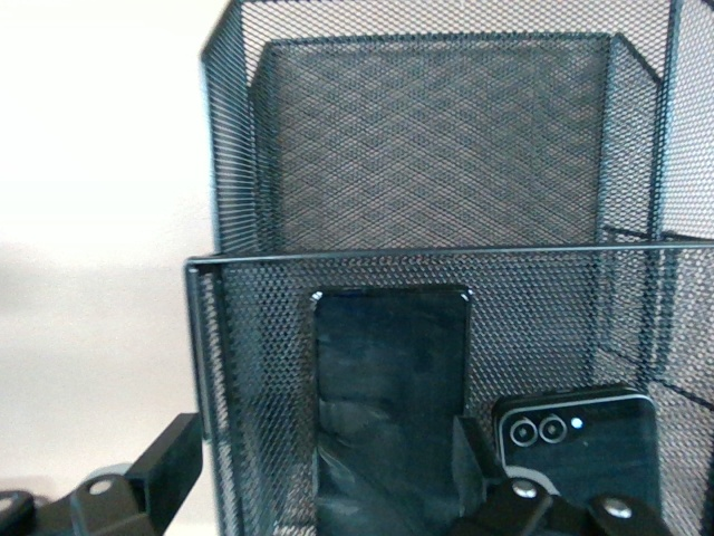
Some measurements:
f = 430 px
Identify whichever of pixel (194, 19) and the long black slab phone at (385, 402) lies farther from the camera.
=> pixel (194, 19)
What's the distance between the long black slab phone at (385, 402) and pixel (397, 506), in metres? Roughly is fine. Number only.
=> 0.05
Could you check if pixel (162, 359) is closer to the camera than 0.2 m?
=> no
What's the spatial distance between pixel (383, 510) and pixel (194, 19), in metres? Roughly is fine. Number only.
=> 0.33
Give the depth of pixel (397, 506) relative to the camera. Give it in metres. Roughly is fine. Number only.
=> 0.21
